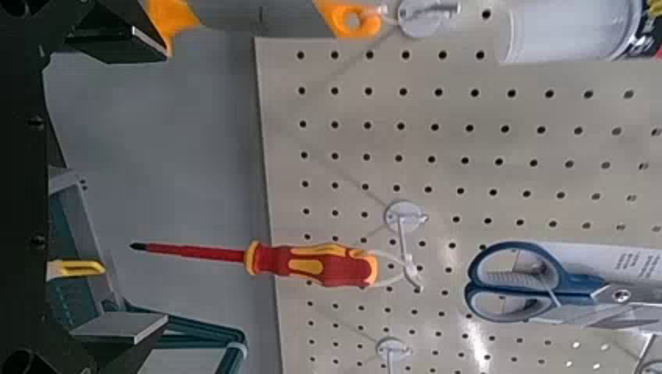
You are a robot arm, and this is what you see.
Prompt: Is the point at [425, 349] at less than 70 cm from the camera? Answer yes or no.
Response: Yes

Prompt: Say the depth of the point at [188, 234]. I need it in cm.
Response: 40.7 cm

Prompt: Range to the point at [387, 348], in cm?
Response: 38.7 cm

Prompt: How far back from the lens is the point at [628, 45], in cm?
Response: 16.5 cm

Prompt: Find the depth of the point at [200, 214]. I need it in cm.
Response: 39.3 cm

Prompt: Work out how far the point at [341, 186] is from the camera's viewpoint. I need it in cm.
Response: 32.1 cm

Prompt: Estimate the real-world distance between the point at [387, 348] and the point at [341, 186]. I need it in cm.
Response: 20.5 cm

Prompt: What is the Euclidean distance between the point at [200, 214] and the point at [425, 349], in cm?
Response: 30.3 cm

